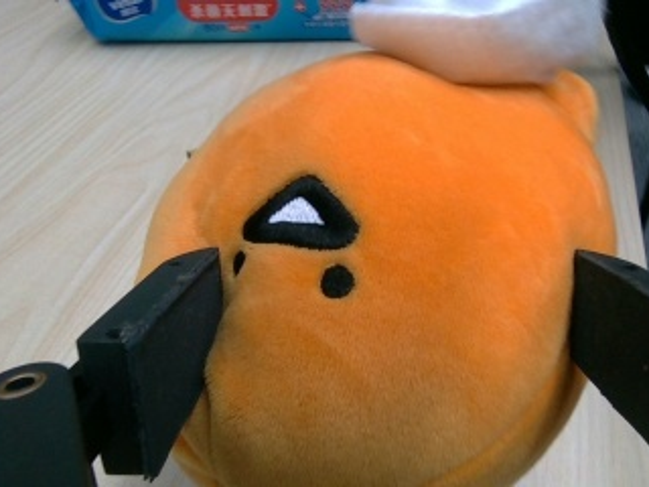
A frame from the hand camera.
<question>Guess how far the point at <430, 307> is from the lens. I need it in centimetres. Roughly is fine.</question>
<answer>8 centimetres</answer>
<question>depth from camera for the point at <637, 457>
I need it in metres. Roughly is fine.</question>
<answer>0.13 metres</answer>
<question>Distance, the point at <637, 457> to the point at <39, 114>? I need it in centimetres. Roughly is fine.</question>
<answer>32 centimetres</answer>
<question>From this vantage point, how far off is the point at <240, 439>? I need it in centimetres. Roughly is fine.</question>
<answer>8 centimetres</answer>
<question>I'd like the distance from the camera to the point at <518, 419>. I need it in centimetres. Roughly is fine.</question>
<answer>8 centimetres</answer>
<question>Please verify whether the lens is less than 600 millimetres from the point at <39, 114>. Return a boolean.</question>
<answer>true</answer>
